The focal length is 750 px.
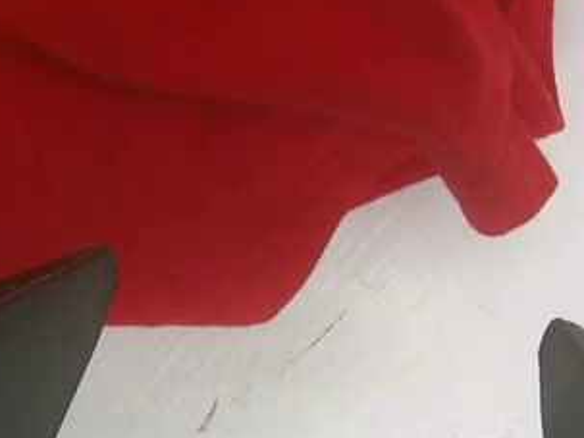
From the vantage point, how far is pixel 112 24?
0.452ft

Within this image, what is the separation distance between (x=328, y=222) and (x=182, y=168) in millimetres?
44

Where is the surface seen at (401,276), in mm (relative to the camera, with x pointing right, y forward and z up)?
(31, 212, -16)

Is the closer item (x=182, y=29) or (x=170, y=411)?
(x=182, y=29)

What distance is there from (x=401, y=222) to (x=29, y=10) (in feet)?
0.36

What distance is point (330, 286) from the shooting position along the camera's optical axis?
20.4cm

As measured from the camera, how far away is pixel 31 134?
0.14 meters

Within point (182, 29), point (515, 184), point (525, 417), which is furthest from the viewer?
point (525, 417)

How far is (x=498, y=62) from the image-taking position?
17.2 cm

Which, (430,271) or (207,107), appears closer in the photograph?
(207,107)

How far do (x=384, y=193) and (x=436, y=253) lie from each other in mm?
34

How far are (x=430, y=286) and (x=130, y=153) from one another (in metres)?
0.10

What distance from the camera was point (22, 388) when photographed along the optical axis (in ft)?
0.36

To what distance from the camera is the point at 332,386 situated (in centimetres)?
22.3

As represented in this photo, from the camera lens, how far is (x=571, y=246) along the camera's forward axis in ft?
0.77

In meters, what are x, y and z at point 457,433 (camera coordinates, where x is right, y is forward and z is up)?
(0.056, 0.256, -0.072)

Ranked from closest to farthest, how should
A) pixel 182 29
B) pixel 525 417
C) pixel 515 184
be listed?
1. pixel 182 29
2. pixel 515 184
3. pixel 525 417

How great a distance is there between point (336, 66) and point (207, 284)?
0.06m

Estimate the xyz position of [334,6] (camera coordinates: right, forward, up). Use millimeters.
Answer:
(9, 156, 45)

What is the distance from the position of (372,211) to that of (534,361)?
0.10m

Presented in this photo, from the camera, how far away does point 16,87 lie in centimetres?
14.0

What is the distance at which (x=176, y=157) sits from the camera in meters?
0.15

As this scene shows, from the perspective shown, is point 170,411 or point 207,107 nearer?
point 207,107
